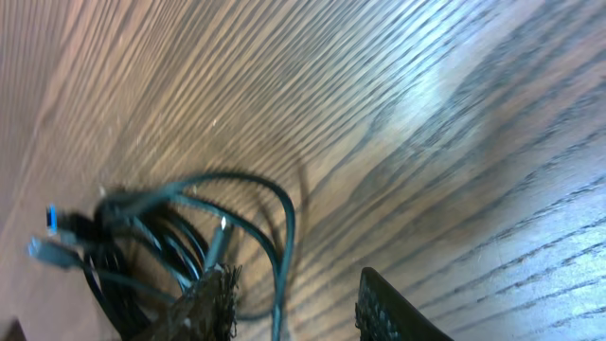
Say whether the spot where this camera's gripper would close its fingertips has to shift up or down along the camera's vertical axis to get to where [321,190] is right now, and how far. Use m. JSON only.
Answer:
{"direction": "up", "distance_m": 0.026}

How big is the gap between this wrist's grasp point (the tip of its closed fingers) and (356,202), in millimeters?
43

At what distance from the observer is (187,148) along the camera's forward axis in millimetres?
164

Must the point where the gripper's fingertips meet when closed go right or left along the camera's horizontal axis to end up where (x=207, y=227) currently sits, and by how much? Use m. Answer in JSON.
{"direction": "left", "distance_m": 0.052}

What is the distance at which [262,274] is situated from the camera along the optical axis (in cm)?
16.0

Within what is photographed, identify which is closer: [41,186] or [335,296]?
[335,296]

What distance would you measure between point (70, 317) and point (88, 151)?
0.681 feet

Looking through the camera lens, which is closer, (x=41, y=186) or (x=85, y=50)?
(x=85, y=50)

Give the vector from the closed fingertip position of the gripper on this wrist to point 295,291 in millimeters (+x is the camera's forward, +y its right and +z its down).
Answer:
(58, -2, 26)

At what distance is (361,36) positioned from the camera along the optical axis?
0.108 m

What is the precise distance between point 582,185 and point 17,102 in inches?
13.87

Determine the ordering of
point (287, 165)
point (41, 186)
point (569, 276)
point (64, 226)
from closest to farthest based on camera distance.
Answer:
point (569, 276)
point (287, 165)
point (64, 226)
point (41, 186)

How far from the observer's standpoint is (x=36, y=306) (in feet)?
1.148

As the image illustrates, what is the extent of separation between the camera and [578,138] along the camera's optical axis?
86 mm

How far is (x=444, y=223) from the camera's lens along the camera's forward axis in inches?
4.33

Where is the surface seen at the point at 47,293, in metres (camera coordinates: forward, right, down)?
(0.322, -0.268, 0.131)

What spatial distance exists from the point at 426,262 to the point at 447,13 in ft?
0.285

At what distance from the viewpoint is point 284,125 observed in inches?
5.19

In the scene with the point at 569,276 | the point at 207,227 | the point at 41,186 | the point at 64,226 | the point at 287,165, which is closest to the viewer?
the point at 569,276

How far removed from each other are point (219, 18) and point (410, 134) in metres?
0.095

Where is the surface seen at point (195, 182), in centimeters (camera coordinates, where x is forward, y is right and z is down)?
(16.7, -5.7, 0.7)

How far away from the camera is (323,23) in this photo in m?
0.113

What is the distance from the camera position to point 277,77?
12.7 cm

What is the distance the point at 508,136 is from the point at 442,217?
0.112 feet

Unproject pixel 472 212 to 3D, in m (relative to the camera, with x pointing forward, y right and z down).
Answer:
(0.105, 0.059, 0.015)

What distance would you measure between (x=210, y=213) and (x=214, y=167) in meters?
0.028

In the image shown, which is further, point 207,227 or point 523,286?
point 207,227
